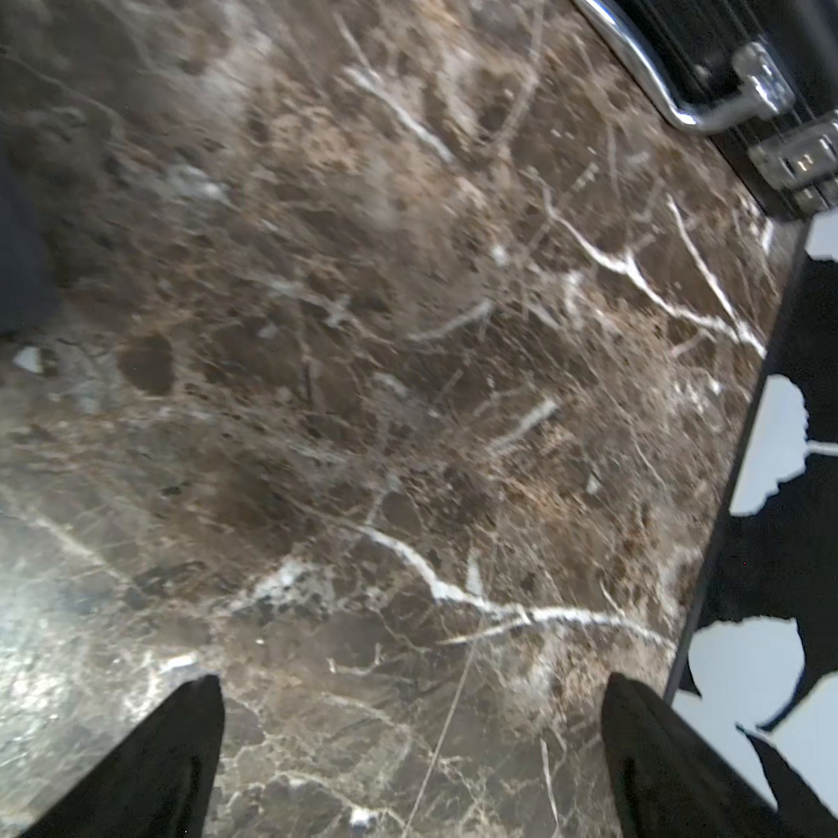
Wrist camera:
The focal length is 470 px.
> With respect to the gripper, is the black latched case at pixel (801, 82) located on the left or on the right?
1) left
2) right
2)
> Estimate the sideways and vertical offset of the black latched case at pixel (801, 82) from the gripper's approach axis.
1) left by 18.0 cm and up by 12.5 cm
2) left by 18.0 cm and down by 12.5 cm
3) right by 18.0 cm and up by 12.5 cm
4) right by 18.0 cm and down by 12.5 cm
3)
